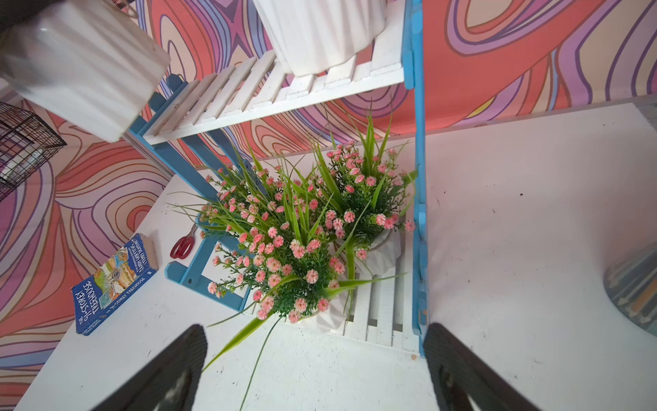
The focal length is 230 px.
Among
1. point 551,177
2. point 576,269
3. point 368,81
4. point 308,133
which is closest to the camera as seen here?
point 368,81

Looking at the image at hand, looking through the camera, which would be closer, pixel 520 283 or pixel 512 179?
pixel 520 283

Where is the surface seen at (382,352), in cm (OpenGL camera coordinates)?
(8.5, -17.9, -29.9)

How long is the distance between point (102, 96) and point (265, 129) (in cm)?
47.0

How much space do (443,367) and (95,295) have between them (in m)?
0.771

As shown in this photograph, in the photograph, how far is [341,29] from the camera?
152 millimetres

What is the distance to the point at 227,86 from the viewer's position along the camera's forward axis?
24.1cm

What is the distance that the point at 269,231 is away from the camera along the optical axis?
0.790 feet

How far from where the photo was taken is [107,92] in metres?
0.174

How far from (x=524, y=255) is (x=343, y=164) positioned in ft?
0.858

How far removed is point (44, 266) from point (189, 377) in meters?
0.818

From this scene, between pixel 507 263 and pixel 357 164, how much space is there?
0.237m

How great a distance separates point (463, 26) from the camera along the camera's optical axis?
36.8 cm

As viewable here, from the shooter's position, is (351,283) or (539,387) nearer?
(351,283)

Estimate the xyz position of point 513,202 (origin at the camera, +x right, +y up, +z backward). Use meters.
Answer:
(0.291, 0.004, -0.339)

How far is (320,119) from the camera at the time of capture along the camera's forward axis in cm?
56.5

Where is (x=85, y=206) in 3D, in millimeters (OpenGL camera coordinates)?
(-660, -3, -655)

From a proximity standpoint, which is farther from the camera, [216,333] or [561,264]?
[216,333]

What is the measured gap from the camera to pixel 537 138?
0.382 m

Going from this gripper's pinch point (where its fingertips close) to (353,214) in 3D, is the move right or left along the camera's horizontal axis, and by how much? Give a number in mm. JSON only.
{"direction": "right", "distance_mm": 36}

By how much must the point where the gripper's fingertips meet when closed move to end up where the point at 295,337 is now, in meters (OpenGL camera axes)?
(-0.034, -0.138, -0.257)

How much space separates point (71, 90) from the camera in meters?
0.167

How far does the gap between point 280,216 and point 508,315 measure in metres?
0.291

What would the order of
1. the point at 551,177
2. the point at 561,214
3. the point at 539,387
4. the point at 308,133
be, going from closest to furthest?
the point at 539,387 < the point at 561,214 < the point at 551,177 < the point at 308,133

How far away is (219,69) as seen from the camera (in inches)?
21.11

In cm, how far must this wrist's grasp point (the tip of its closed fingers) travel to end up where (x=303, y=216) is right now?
14.9

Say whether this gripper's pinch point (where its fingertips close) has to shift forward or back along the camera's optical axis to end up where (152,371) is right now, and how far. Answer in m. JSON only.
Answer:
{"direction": "back", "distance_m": 0.026}
